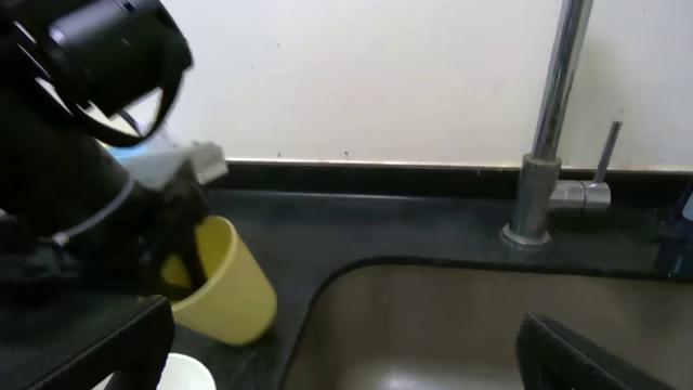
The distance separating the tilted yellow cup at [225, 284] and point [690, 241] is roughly 48.1 centimeters.
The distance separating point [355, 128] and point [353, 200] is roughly 10.2 centimeters.
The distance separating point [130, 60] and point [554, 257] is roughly 40.0 centimeters.
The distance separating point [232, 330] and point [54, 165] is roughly 15.7 centimeters.
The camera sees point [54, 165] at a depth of 17.6 centimeters.
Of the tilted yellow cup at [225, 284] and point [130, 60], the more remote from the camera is the tilted yellow cup at [225, 284].
